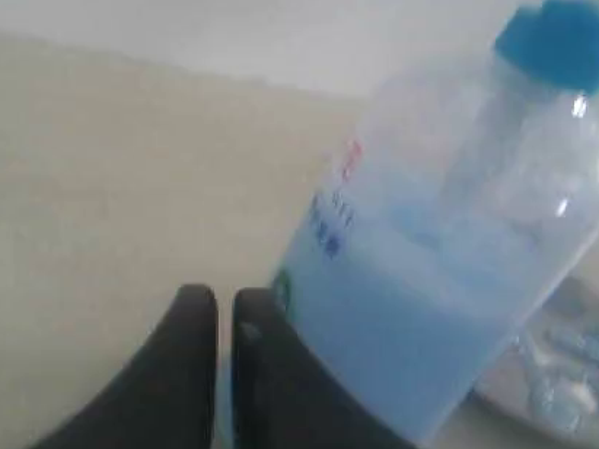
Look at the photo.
**How far does the bottle seen at x=443, y=251 lie from the point of view of this shot, in m? (Use "skip" if it's out of view.)**
It's roughly 0.23 m from the lens.

**Is the distance from the camera to the point at x=582, y=13 smaller than the distance from the camera to the point at x=496, y=397?**
yep

**Which of the two, the point at x=73, y=271 or the point at x=430, y=139, is further from the camera?**
It would be the point at x=73, y=271.

